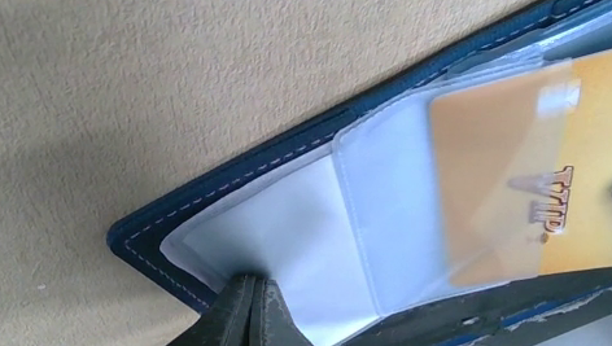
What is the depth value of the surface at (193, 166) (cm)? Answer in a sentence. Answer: The surface at (193, 166) lies at roughly 11.0 cm from the camera.
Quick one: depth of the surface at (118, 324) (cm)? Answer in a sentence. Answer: From the look of it, the surface at (118, 324) is 14.3 cm from the camera.
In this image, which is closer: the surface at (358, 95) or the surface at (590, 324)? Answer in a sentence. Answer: Between the surface at (358, 95) and the surface at (590, 324), the one closer to the camera is the surface at (358, 95).
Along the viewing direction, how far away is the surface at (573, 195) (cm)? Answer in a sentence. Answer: Seen from the camera, the surface at (573, 195) lies at a depth of 14.4 cm.
